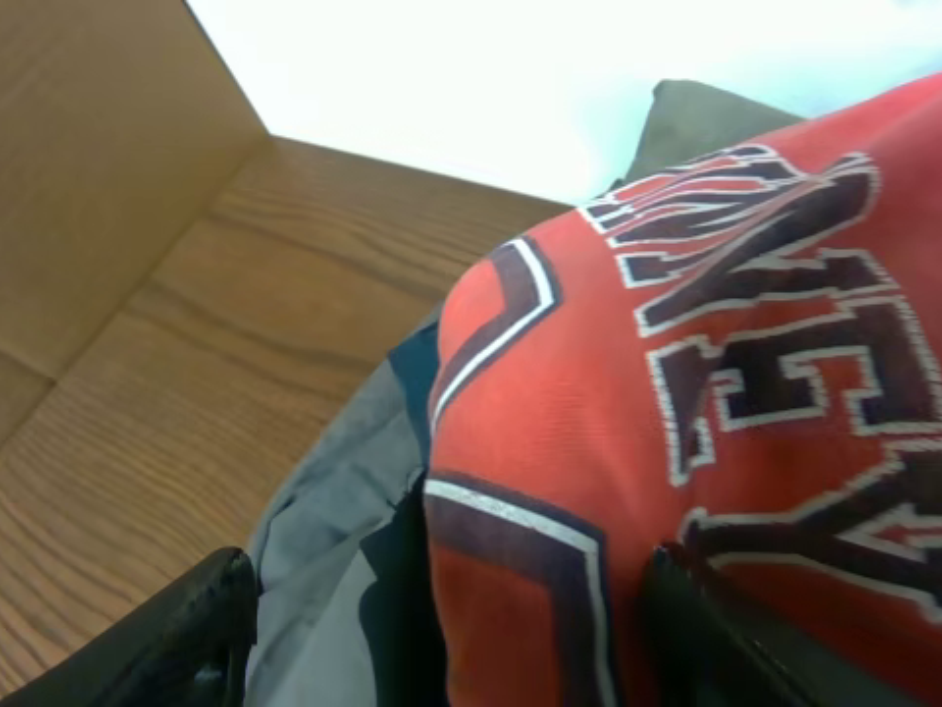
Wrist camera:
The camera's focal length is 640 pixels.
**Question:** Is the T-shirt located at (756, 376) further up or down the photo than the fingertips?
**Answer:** up

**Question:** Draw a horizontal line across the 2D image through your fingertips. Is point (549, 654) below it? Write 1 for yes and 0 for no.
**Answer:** 1

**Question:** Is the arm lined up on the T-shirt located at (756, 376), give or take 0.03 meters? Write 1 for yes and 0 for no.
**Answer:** 0

